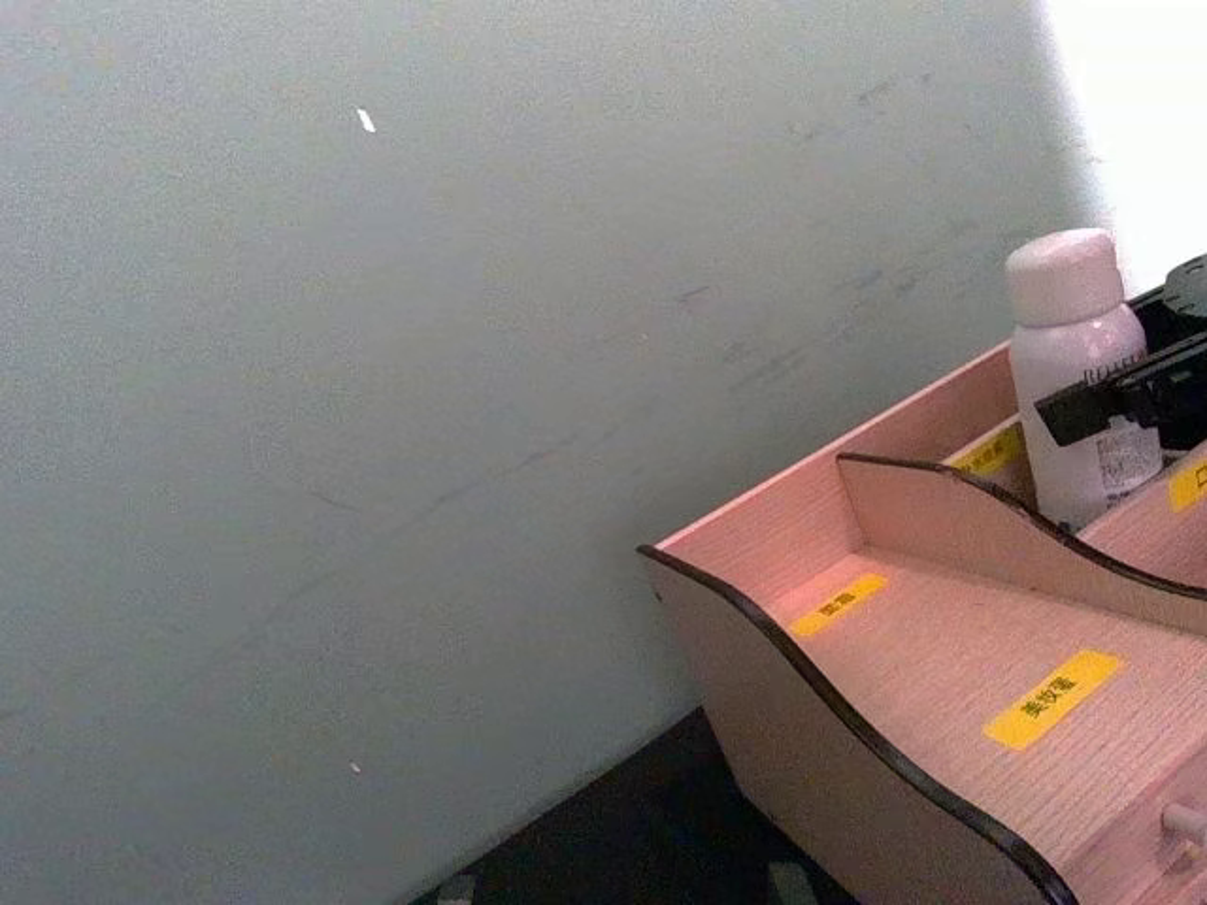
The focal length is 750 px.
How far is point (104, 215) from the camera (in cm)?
30.9
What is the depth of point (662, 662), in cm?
44.5
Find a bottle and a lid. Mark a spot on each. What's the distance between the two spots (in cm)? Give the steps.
Bottle: pixel (1079, 330), depth ≈ 28.5 cm
Lid: pixel (1062, 274), depth ≈ 28.2 cm
Offset in the image plane ≈ 2.3 cm
Depth offset = 28.5 - 28.2 = 0.3 cm
Distance = √(offset in the image plane² + depth offset²) = √(2.3² + 0.3²) = 2.3 cm
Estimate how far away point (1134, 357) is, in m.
0.282
